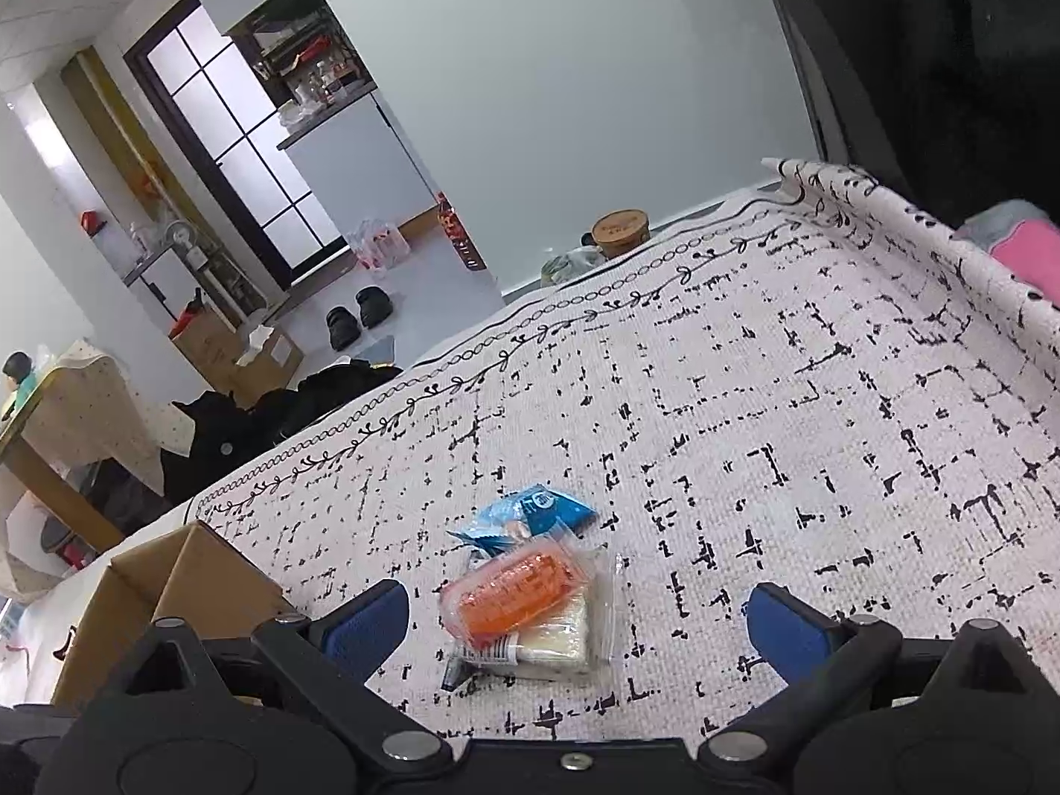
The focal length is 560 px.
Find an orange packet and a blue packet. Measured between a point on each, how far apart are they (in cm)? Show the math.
Orange packet: pixel (518, 595), depth ~ 21.4 cm
Blue packet: pixel (534, 514), depth ~ 25.8 cm
Difference across the image ~ 2.8 cm
Depth difference = 25.8 - 21.4 = 4.4 cm
Distance = sqrt(difference across the image**2 + depth difference**2) = sqrt(2.8**2 + 4.4**2) = 5.2 cm
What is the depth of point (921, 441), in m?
0.20
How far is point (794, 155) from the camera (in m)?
1.22
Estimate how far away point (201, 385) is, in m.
1.65
